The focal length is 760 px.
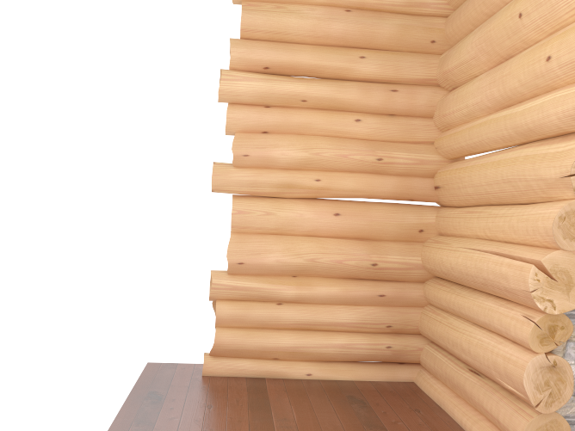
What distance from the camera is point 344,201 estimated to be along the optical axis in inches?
333

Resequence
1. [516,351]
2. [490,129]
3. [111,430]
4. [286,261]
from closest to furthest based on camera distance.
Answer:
[516,351]
[111,430]
[490,129]
[286,261]

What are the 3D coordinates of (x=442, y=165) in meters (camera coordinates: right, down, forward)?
(1.70, -0.55, 8.31)

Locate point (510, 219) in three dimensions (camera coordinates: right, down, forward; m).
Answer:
(1.80, 0.03, 6.10)

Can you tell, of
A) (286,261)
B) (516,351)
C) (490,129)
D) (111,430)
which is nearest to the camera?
(516,351)

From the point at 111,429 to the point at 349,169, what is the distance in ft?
12.3

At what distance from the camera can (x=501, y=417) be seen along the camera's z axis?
5.75 metres

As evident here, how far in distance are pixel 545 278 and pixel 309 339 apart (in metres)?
3.52

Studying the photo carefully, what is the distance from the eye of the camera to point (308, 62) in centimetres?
817

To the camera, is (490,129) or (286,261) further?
(286,261)

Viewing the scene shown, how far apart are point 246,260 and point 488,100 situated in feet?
10.1

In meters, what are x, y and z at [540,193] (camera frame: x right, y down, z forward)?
(1.89, -0.17, 5.60)

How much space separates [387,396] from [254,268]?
194 centimetres

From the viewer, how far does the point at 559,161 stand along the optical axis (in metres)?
5.18

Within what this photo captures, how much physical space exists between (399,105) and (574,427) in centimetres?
403

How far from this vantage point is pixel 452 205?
26.7 ft

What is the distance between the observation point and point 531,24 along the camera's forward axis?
5.72 metres

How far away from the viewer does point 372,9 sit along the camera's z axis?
27.3 ft

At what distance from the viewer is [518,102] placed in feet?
20.0

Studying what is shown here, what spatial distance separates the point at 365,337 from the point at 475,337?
202 cm

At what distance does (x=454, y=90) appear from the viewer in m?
7.77

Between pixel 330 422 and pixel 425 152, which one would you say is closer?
pixel 330 422

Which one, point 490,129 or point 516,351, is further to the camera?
point 490,129
